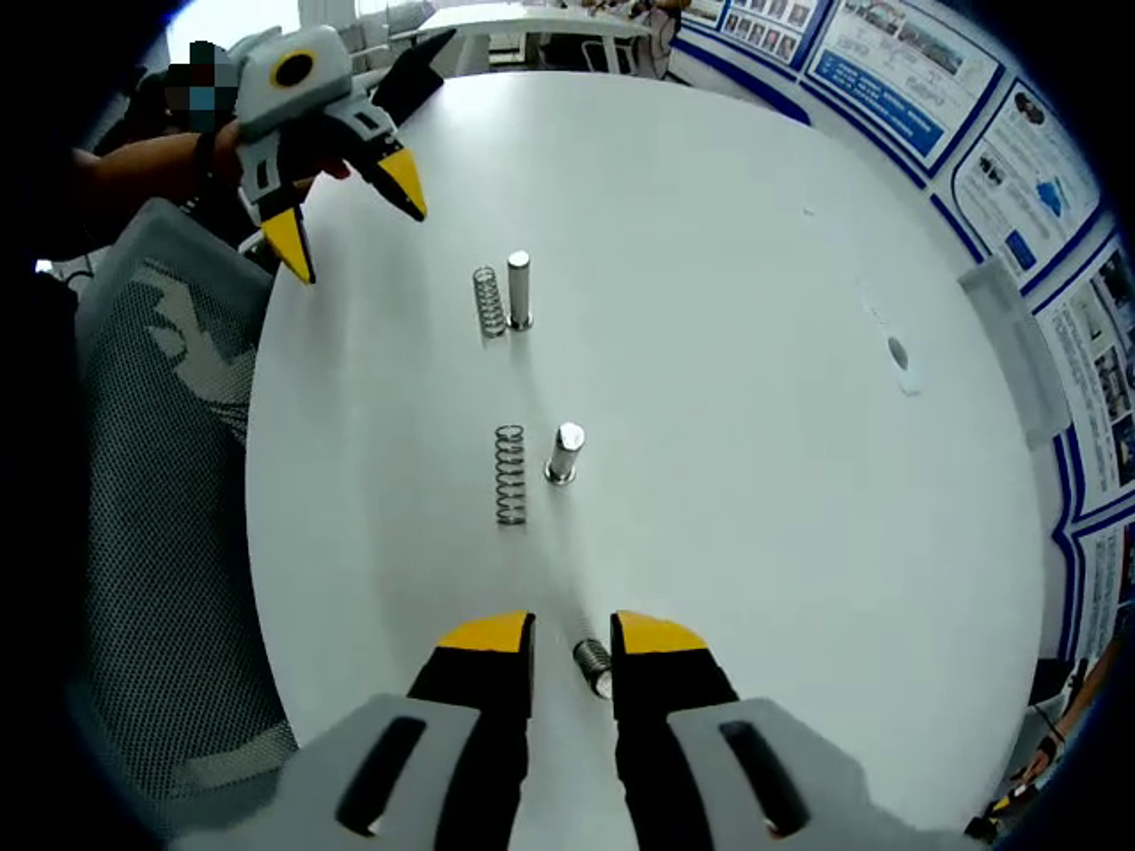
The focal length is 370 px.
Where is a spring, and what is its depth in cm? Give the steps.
Pixel: (509, 435)
Opposite edges: (510, 426), (510, 523)
Apparent size = 523 - 426 = 97 px
Real size ~ 5.4 cm
Distance = focal length * real size / apparent size = 370 * 5.4 / 97 = 20.6 cm
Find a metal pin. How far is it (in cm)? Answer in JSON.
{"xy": [518, 261], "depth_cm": 17.8}
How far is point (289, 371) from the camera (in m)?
0.20
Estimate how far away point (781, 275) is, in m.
0.29
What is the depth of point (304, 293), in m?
0.23
